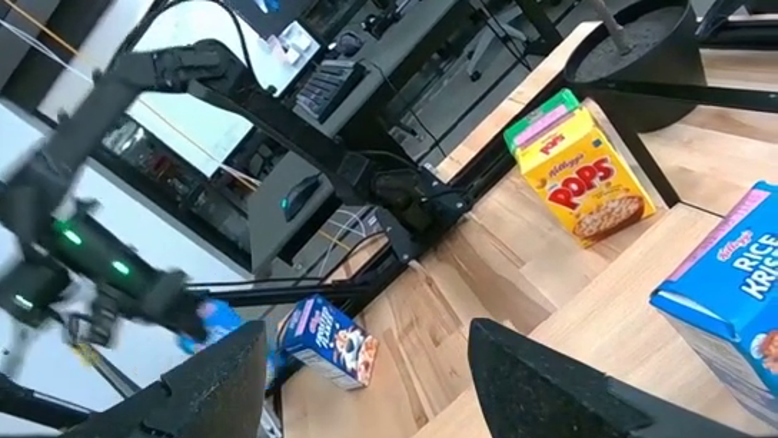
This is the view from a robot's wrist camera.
Operator: The yellow cereal box at (579, 176): nearer than 19 cm to the end effector's fingertips? True or false?
Robot: False
